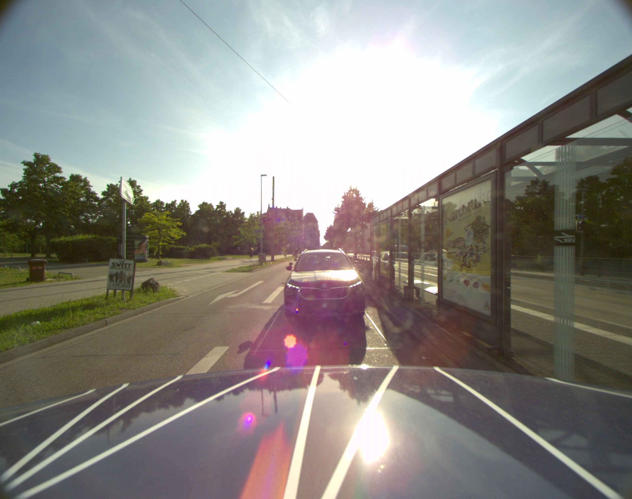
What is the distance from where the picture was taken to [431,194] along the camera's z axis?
427cm

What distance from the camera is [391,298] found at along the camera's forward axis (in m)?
6.55

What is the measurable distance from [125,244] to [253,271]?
1351 cm

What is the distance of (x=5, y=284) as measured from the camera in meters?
9.69

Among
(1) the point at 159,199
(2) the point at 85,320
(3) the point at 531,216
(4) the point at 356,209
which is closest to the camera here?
(2) the point at 85,320

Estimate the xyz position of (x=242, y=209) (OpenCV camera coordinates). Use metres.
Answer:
(-19.69, -10.65, 62.17)

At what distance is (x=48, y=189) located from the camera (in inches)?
1268

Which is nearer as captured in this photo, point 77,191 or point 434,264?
point 434,264

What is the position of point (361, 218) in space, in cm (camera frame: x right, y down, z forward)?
(328, -222, 1655)

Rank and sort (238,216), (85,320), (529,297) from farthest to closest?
(238,216), (529,297), (85,320)

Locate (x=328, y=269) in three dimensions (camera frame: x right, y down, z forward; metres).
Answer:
(0.38, 0.57, 6.62)

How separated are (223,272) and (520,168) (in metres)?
16.4

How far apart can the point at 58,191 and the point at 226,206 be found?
2869 cm

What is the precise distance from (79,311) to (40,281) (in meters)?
6.25

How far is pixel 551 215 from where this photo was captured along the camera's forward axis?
23.5 m

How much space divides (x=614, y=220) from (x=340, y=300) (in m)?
31.6

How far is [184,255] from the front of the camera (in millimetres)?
36088

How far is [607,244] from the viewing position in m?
19.5

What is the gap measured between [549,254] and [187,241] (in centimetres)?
6510

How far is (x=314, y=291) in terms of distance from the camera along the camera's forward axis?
4408 mm

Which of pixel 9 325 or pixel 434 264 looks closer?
pixel 9 325

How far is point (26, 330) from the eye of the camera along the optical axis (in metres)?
4.60

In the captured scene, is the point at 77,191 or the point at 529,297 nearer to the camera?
the point at 529,297
